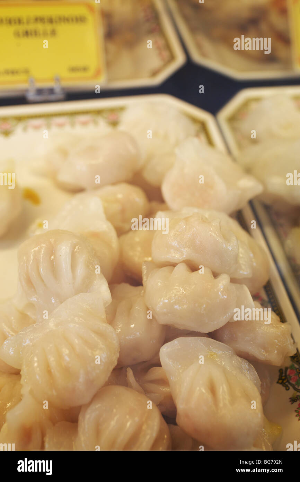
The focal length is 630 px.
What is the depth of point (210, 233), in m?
0.264
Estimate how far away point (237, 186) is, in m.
0.332
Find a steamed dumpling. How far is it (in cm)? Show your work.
Pixel: (211, 246)
Endpoints: (156, 216), (268, 267)
Span in pixels = √((268 − 156)² + (267 − 216)²) = 123 px
Real span ≈ 5.3 cm
Depth = focal length × real span / span in pixels = 630 × 5.3 / 123 = 27.1 cm
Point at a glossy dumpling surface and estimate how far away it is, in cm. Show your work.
Pixel: (213, 392)
Endpoints: (177, 338), (249, 446)
Span in pixels = √((249 − 177)² + (446 − 338)²) = 130 px
Real span ≈ 4.9 cm
Depth = focal length × real span / span in pixels = 630 × 4.9 / 130 = 23.7 cm
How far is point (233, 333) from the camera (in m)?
0.268
